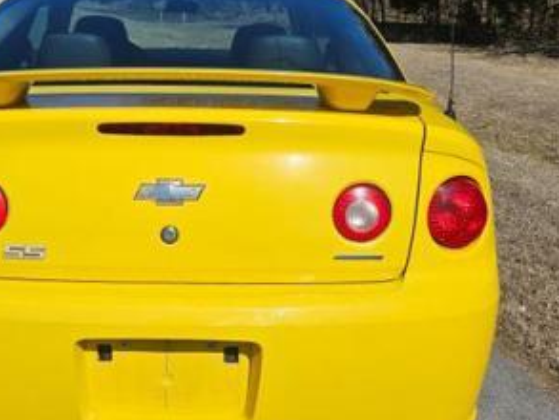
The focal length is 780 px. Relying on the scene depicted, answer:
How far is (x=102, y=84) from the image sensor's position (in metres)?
2.16

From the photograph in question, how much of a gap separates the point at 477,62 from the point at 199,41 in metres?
14.8

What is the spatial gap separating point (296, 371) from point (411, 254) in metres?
0.43

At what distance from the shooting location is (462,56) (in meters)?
19.7

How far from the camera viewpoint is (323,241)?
79.6 inches

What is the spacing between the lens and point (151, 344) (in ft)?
6.42

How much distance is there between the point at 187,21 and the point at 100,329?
2028 mm

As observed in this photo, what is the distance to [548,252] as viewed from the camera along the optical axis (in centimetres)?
507

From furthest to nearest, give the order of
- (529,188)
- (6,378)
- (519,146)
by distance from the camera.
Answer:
(519,146)
(529,188)
(6,378)

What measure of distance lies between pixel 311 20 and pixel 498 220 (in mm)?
2990

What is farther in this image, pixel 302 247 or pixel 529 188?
pixel 529 188

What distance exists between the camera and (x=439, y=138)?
7.17 ft

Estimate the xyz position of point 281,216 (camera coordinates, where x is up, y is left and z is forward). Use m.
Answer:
(-0.02, 0.00, 1.99)

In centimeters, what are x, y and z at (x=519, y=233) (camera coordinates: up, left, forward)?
(-16, -155, 541)

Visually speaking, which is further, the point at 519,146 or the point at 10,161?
the point at 519,146

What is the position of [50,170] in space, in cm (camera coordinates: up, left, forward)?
(10, 57, 191)

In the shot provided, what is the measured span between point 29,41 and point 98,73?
97cm

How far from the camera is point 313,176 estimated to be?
6.59ft

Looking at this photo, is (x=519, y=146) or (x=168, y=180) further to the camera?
(x=519, y=146)

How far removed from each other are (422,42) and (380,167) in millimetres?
23267

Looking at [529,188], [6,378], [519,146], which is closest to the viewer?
[6,378]

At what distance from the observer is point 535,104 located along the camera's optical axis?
1154 centimetres

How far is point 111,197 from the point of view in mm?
1915
